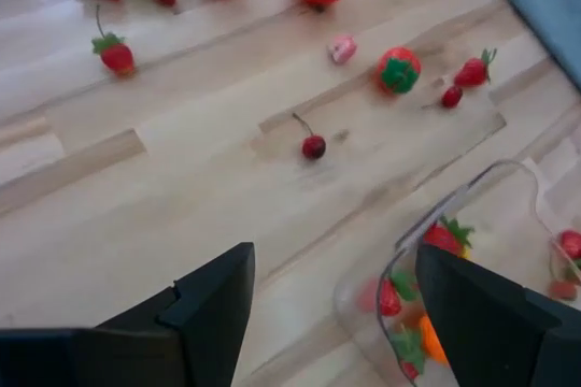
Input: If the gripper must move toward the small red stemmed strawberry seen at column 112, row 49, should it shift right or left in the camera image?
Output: left
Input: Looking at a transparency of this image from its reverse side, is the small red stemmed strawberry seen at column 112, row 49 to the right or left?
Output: right
